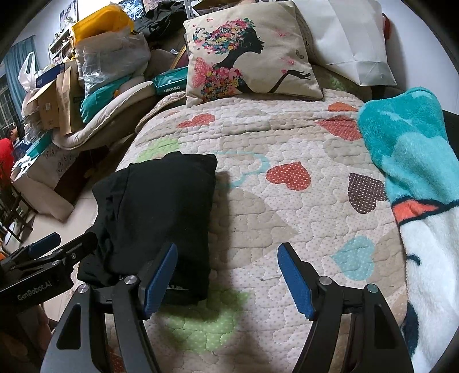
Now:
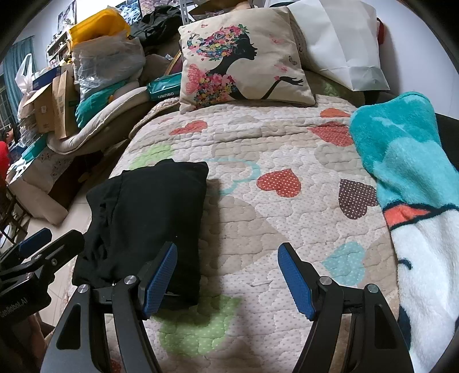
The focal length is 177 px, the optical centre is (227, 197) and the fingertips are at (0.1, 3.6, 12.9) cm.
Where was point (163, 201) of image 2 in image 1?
[172, 194]
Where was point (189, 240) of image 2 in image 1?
[197, 234]
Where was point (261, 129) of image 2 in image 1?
[269, 122]
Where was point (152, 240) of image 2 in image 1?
[159, 234]
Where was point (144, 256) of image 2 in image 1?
[151, 250]
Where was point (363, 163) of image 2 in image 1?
[372, 158]
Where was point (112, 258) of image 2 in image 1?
[118, 253]
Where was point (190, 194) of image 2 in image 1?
[198, 186]
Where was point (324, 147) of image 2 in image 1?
[332, 140]
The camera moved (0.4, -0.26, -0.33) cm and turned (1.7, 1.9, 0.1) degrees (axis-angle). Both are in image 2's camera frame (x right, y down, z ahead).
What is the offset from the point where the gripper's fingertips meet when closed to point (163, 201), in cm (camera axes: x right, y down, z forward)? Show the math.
Same point in image 1: (172, 194)
Lens distortion: small
Corrected for the turn = (172, 194) rotated by (-1.7, -1.9, -0.1) degrees = (165, 199)
Shift in x = 165 − 163 = 2 px, too small to triangulate
Estimated depth ≈ 16.9 cm
Right of the camera ≈ -6.3 cm
Down from the camera ≈ 0.4 cm
From the fingertips = (right, down, depth) − fingertips = (-6.3, 0.4, 16.9) − (0.1, 3.6, 12.9) = (-6.4, -3.2, 4.0) cm
Between the fingers? no
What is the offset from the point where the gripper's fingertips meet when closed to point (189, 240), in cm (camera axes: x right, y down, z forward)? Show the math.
Same point in image 1: (197, 234)
Lens distortion: small
Corrected for the turn = (197, 234) rotated by (-1.7, -1.9, -0.1) degrees = (191, 240)
Shift in x = 191 − 189 = 2 px, too small to triangulate
Estimated depth ≈ 15.7 cm
Right of the camera ≈ -3.5 cm
Down from the camera ≈ 3.9 cm
From the fingertips = (right, down, depth) − fingertips = (-3.5, 3.9, 15.7) − (0.1, 3.6, 12.9) = (-3.6, 0.3, 2.8) cm
Between the fingers? no
